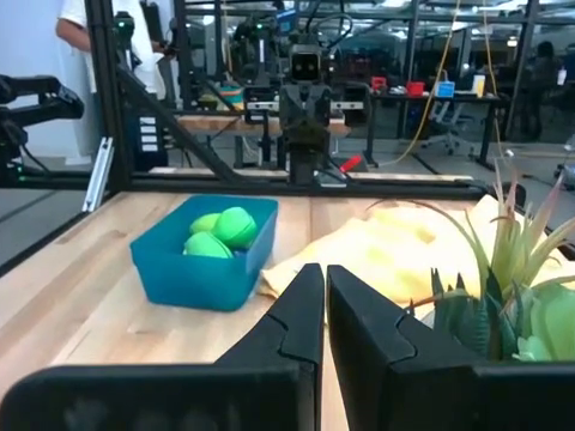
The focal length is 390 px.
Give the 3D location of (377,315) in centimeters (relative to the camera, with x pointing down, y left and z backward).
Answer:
(1.9, -1.7, -7.4)

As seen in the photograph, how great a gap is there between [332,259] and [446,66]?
14.829 ft

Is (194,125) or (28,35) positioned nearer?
(194,125)

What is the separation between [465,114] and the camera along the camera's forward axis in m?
4.526

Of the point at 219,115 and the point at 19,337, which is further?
the point at 219,115

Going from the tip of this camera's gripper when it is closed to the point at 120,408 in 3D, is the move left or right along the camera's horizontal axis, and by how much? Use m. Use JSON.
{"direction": "left", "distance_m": 0.028}

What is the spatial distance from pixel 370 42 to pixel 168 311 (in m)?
4.501

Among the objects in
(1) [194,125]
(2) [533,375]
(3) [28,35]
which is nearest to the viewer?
(2) [533,375]

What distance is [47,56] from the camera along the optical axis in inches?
140.20

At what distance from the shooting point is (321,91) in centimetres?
55.9

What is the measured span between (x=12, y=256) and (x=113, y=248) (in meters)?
0.130

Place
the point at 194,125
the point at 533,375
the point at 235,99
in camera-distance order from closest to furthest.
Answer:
the point at 533,375 → the point at 194,125 → the point at 235,99

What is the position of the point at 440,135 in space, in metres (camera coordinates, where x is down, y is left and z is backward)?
(-0.962, -1.845, -4.658)

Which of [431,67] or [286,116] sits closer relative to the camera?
[286,116]

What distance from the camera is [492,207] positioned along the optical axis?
0.614 m

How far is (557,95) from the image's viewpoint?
14.102 ft

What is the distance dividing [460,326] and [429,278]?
28.6cm

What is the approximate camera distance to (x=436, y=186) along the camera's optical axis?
31.47 inches

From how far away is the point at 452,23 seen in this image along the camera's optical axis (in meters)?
4.145

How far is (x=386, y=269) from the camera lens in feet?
1.427

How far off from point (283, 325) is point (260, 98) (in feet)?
1.833

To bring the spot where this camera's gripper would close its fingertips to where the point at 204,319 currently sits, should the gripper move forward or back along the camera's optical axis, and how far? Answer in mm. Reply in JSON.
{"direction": "forward", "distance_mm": 290}

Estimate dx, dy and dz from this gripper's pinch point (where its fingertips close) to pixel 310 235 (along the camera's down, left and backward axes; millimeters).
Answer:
(12, -23, -485)

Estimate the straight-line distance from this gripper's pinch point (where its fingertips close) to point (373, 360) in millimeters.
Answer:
42

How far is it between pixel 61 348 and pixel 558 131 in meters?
5.394

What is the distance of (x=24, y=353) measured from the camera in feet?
1.143

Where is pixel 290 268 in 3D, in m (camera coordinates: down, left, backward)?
(0.065, -0.004, -0.476)
